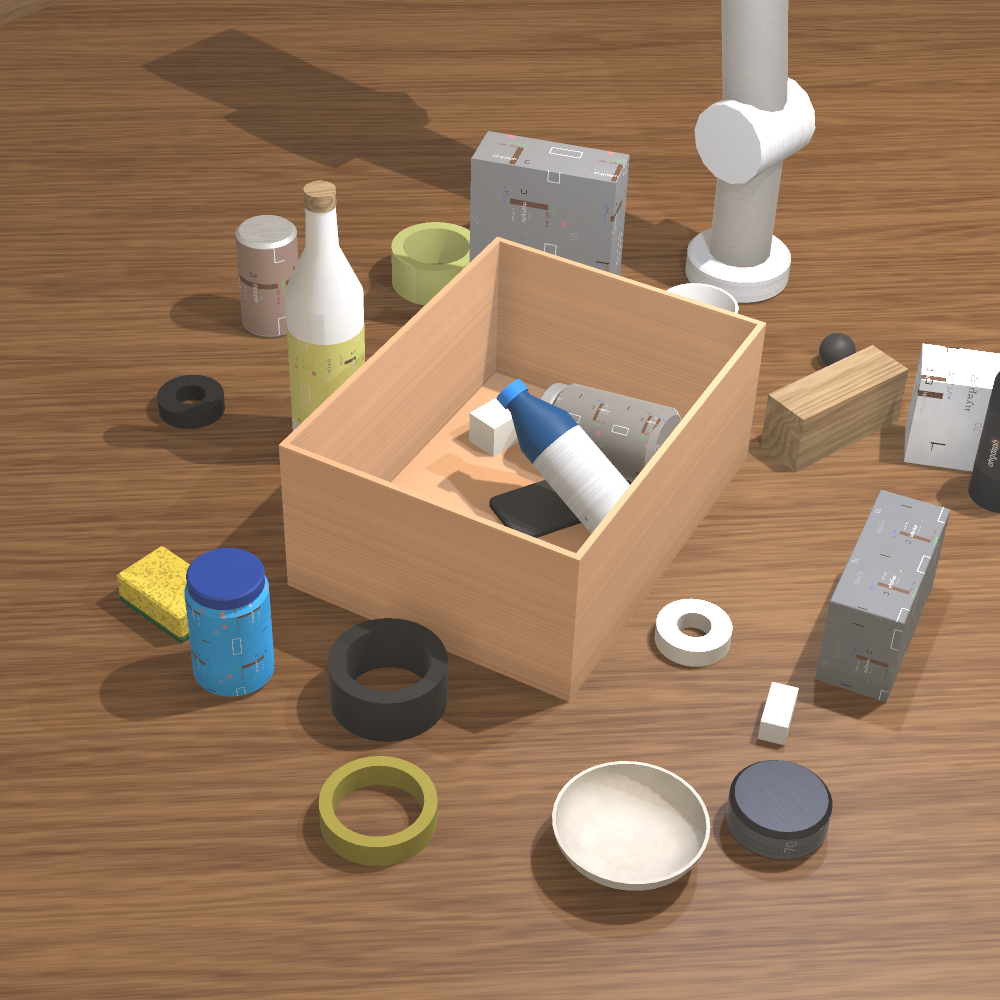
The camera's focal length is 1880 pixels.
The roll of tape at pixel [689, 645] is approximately 0.07 m in width.
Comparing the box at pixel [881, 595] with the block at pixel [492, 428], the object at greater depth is the block.
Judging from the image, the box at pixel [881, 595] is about 0.19 m long.
